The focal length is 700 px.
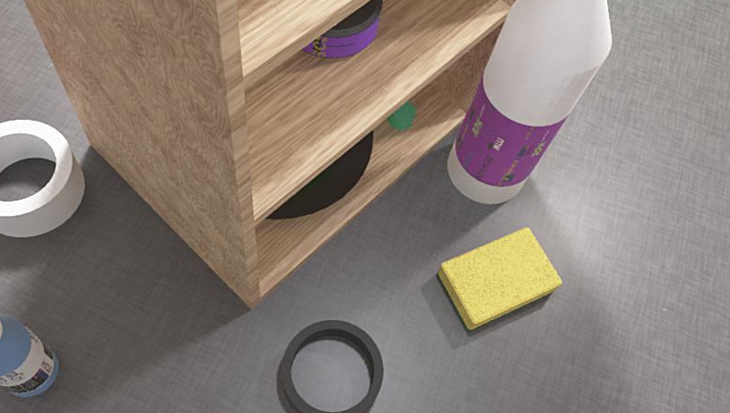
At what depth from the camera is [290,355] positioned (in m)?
0.640

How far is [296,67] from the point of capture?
58.6 cm

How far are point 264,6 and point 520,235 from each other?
0.415 meters

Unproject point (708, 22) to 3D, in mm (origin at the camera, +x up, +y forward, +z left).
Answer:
(242, 918, -452)

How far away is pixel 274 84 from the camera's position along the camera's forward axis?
576 mm

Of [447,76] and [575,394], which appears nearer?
[575,394]

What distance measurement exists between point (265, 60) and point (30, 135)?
1.383ft

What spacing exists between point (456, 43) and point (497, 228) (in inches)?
8.75

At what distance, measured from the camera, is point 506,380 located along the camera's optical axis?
67.6cm

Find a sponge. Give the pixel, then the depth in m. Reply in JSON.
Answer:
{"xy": [497, 278], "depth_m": 0.690}

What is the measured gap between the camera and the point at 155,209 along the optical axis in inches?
27.89

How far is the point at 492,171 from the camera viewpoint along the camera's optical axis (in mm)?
702

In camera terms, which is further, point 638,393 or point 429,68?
point 638,393

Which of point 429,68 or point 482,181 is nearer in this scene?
point 429,68

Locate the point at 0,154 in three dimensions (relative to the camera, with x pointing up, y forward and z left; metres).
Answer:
(0.052, 0.700, 0.364)

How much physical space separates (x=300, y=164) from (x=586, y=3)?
0.247 meters

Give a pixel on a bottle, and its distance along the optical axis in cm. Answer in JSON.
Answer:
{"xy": [11, 354], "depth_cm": 54.3}

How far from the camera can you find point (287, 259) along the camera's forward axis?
27.37 inches

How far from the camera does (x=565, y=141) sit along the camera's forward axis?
808 millimetres
